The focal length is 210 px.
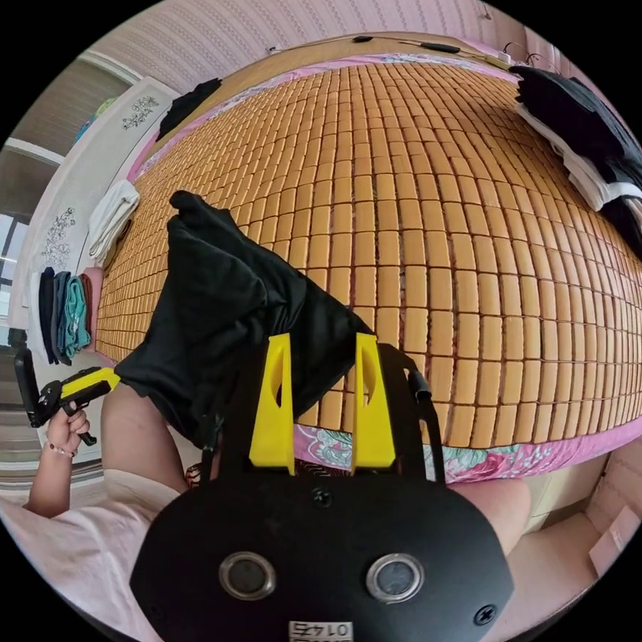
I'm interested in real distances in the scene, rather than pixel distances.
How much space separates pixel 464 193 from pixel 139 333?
0.642 meters

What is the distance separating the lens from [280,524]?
0.034 metres

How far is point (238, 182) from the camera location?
13.19 inches

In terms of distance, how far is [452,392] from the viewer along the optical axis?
0.556 feet

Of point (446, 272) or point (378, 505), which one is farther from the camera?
point (446, 272)

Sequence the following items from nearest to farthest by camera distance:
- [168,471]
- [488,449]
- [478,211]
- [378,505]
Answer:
[378,505] → [488,449] → [478,211] → [168,471]

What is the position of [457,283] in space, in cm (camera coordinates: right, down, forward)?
(13.8, -4.0, 18.3)

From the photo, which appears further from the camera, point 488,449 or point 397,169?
point 397,169

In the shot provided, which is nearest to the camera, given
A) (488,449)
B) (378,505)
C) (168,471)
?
(378,505)

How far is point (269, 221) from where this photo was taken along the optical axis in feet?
0.921

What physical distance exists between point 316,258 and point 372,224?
0.077 metres

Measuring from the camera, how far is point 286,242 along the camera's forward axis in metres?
0.261

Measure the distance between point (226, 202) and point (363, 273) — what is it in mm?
299

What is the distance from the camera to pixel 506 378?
0.151 metres

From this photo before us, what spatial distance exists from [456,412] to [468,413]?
0.045 feet

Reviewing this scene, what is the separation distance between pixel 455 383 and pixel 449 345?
0.038 meters

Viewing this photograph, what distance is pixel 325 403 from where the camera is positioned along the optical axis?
209 millimetres

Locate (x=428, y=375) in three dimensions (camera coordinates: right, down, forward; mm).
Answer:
(105, 52, 181)

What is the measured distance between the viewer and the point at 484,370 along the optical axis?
0.530ft

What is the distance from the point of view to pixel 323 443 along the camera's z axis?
208 mm

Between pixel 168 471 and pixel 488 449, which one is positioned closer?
pixel 488 449

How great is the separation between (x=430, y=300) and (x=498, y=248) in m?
0.106

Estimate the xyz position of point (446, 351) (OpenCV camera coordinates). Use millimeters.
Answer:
(121, 28, 178)
